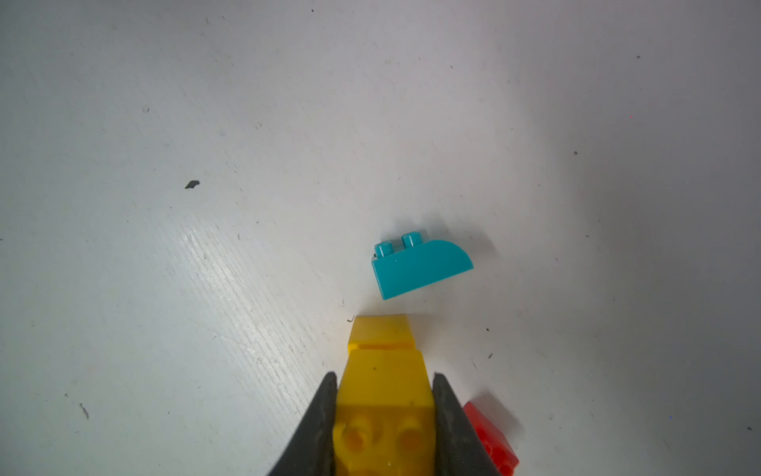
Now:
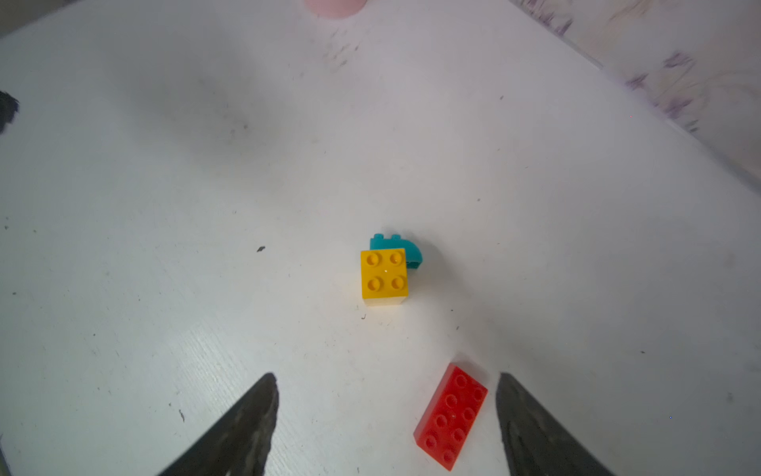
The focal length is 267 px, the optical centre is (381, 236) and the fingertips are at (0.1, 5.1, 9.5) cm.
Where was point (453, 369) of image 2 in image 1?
[470, 410]
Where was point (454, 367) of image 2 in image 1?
[472, 406]
